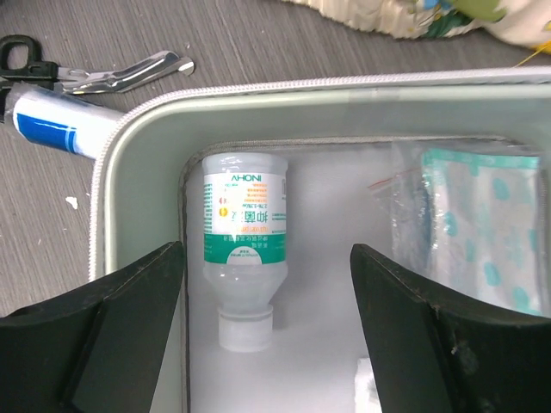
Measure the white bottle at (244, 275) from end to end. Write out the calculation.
Actual size ≈ 10.0 cm
Opposite edges: (244, 152), (244, 351)
Size in pixels = 351 - 152 = 199 px
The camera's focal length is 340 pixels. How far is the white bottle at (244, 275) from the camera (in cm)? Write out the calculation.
Depth = focal length · actual size / size in pixels = 340 · 10.0 / 199 = 17.1 cm
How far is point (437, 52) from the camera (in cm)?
20.0
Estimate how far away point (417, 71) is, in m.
0.201
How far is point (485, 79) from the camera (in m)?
0.119
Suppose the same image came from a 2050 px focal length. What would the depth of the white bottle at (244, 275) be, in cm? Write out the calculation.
Depth = focal length · actual size / size in pixels = 2050 · 10.0 / 199 = 103.0 cm
